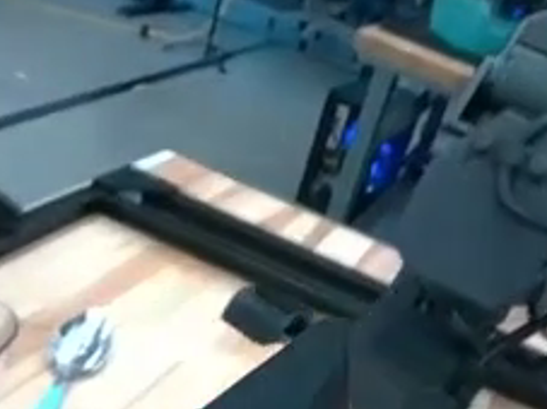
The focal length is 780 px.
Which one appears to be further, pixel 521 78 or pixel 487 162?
pixel 521 78

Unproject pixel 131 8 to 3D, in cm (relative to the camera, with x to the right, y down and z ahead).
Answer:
(-78.7, -112.1, 466.2)

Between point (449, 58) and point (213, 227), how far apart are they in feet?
4.530

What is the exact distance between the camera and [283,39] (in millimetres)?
4869

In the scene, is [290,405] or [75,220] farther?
[75,220]

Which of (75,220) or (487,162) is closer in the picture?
(487,162)

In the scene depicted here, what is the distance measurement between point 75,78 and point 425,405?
10.956 feet

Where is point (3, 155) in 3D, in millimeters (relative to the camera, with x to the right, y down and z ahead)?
(-856, -158, 2695)

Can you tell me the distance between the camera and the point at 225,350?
0.624 m

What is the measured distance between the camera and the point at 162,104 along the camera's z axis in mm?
3486

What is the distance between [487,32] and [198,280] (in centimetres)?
161.3

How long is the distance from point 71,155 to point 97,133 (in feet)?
0.760

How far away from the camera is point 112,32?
165.75 inches

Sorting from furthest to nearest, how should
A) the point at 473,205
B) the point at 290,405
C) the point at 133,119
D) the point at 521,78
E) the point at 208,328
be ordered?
the point at 133,119 > the point at 208,328 > the point at 521,78 > the point at 473,205 > the point at 290,405

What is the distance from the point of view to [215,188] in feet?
2.845

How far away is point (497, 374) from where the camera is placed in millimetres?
662

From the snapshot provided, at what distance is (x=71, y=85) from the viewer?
11.170ft

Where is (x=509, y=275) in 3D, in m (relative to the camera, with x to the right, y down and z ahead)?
(0.092, 0.028, 0.294)

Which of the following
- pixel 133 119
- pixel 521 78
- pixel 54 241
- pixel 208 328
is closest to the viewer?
pixel 521 78

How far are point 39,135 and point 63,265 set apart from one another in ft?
7.575

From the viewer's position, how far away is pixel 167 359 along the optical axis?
1.953 ft

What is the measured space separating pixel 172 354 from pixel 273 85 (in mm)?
3603

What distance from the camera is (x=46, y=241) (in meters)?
0.697
